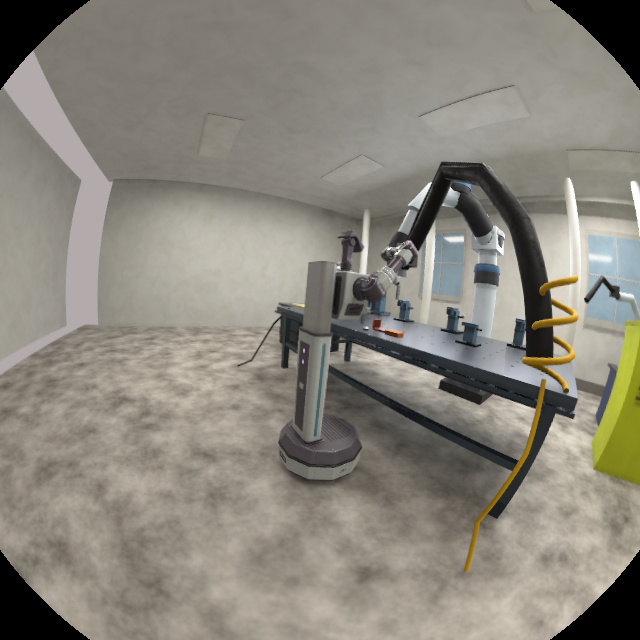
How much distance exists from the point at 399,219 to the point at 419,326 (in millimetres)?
5112

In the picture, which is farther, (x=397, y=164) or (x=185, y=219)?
(x=185, y=219)

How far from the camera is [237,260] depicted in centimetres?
560.8

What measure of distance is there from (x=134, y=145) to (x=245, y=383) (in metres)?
4.578

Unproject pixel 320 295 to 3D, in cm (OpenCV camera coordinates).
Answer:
(0.2, -12.1, 117.0)

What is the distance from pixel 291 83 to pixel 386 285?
9.000 feet

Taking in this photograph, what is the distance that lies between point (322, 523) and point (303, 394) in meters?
0.734

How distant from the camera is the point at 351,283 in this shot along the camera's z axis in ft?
3.919

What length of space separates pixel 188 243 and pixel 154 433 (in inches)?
189.88

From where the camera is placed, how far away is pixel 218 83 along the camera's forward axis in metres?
1.624

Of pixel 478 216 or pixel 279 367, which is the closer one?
pixel 478 216

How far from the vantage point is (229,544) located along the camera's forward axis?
2.244 ft

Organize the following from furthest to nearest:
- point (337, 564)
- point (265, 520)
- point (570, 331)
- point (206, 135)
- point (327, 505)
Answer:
point (206, 135) > point (570, 331) > point (327, 505) > point (265, 520) > point (337, 564)

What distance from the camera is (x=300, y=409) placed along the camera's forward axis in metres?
1.298

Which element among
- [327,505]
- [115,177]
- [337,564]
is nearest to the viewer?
[337,564]

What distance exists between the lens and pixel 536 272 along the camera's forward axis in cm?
74.2

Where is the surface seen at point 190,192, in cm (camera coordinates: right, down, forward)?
(-316.4, -311.5, 462.5)

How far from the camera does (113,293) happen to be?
4.065 m

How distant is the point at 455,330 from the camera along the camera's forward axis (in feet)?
7.034

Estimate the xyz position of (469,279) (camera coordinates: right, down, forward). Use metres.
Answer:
(3.399, -0.921, 4.613)

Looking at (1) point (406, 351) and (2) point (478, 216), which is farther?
(2) point (478, 216)

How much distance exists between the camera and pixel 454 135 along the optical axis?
226.3cm

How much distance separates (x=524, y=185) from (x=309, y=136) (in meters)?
4.009
